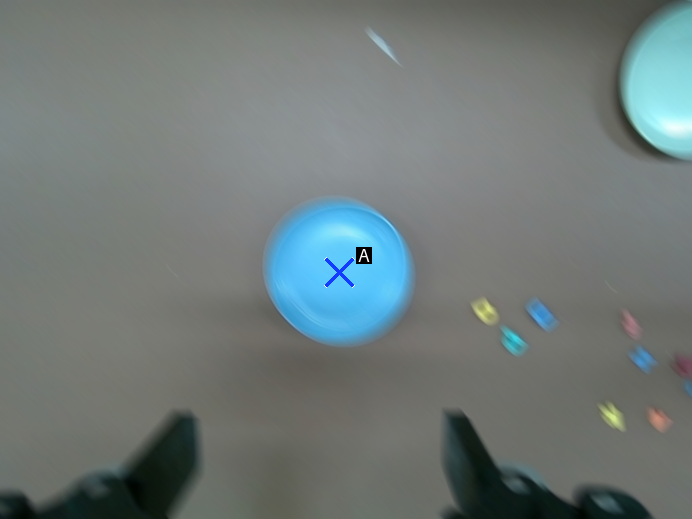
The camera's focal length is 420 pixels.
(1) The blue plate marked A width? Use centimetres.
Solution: 19.9 cm
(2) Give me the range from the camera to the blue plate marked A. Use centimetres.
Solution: 60.1 cm
